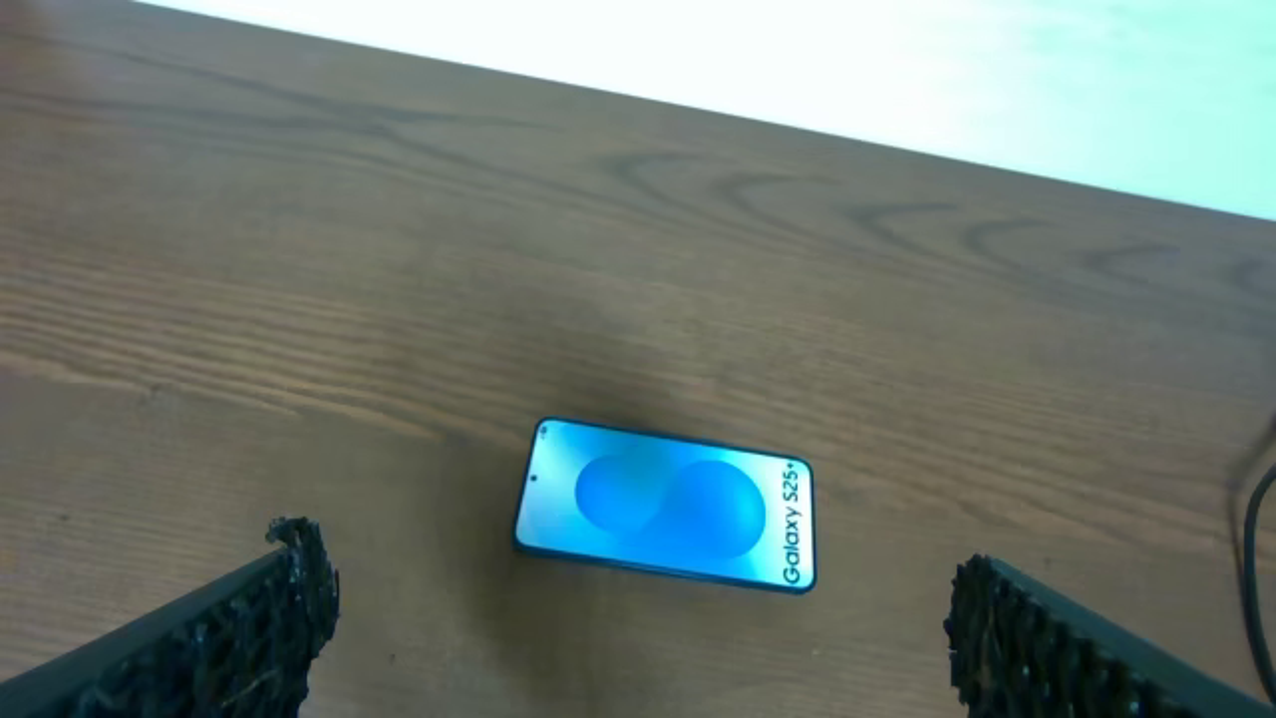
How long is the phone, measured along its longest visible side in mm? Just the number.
154
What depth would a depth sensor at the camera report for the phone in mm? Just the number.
342
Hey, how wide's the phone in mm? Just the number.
74
